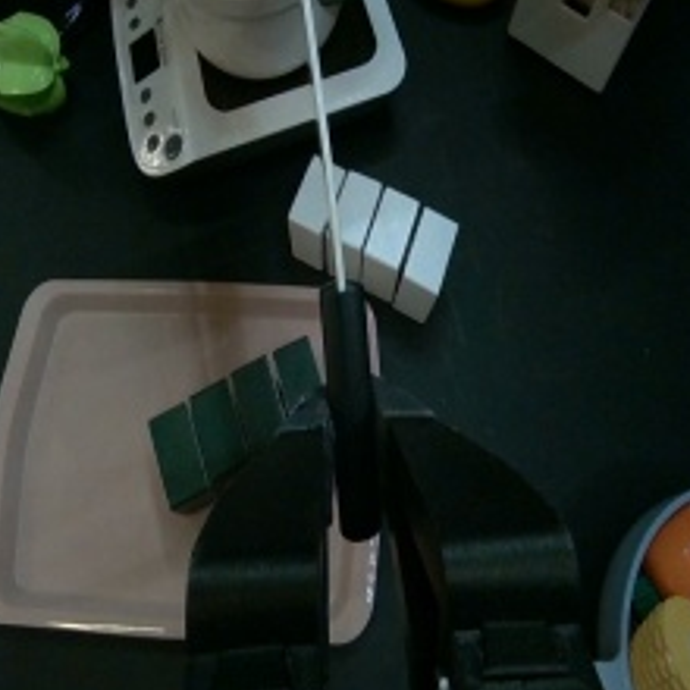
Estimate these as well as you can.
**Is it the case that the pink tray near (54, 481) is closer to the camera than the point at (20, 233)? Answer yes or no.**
Yes.

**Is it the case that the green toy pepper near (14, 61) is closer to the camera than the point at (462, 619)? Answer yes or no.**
No.

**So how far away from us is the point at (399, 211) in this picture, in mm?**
278 millimeters.

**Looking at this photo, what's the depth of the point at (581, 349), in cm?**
29.4 centimeters.

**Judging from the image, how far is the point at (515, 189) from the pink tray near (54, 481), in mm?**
309 millimeters.

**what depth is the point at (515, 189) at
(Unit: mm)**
326 millimeters.

